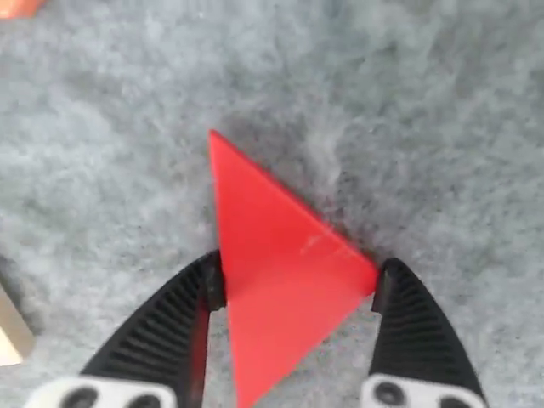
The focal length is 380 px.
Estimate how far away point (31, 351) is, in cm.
14.0
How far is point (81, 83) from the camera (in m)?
0.100
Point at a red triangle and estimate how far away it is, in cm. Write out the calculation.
Pixel: (295, 278)
Edge pixels: (222, 270), (360, 255)
Size in pixels = sqrt((360 - 222)**2 + (270 - 255)**2) = 139 px
True size ~ 4.1 cm
Depth = focal length * true size / size in pixels = 380 * 4.1 / 139 = 11.2 cm
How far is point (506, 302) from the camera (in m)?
0.127
